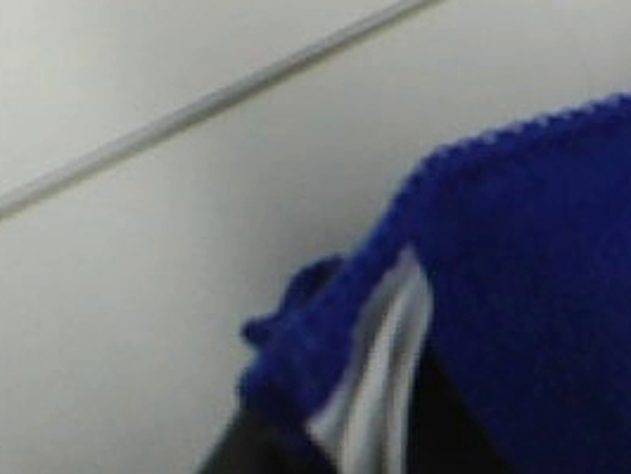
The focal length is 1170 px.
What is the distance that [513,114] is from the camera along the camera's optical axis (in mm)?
208

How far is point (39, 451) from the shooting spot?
199 mm

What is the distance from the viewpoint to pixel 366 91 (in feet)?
0.692

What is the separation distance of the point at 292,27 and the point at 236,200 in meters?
0.034

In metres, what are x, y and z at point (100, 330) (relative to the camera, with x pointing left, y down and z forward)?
(0.037, 0.016, 0.204)

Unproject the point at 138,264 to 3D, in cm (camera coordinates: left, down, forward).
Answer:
(3.1, 0.5, 20.6)

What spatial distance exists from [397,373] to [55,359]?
4.31 inches

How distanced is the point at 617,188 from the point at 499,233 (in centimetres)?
2.2

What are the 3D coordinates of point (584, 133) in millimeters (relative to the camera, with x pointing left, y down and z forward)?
(-47, -18, 202)

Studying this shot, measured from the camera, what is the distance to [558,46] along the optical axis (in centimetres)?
21.0

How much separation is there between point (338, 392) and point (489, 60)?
0.390 ft

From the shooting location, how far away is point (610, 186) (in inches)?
7.87

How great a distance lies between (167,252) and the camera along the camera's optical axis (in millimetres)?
206

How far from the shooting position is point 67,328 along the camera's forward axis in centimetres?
20.4

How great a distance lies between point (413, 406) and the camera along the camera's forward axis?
101mm

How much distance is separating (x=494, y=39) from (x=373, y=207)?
39mm

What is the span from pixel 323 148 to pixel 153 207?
32mm

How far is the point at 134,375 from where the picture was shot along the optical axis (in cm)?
20.1
